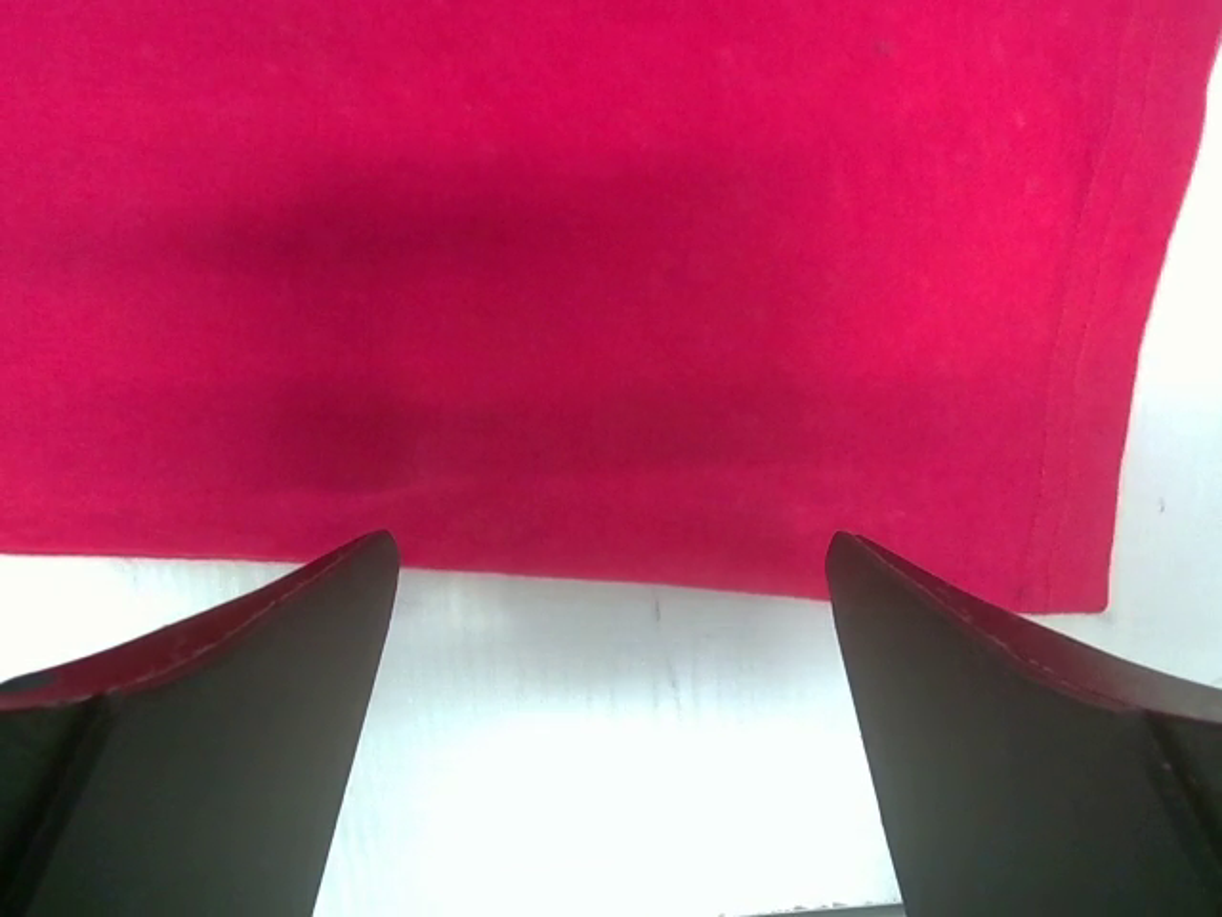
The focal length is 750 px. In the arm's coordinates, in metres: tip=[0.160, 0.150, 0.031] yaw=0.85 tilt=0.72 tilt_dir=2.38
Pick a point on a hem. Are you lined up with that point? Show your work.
Hem: at (575, 554)
Going straight down, the gripper lands at: (603, 527)
Offset right in the picture ≈ -0.008 m
Offset up in the picture ≈ -0.007 m
Picture right, in the arm's axes = (cos(yaw), sin(yaw)) = (cos(0.85), sin(0.85)) = (0.660, 0.751)
Picture up, in the arm's axes = (-sin(yaw), cos(yaw)) = (-0.751, 0.660)
Move = offset right × picture right + offset up × picture up = -0.008 × (0.660, 0.751) + (-0.007) × (-0.751, 0.660) = (0.000, -0.011) m
New position = tip + move = (0.160, 0.150) + (0.000, -0.011) = (0.160, 0.139) m
Length of the move = √(0.000² + (-0.011)²) = 0.011 m
Lined up (within 0.02 m)? 0.011 < 0.02, so yes
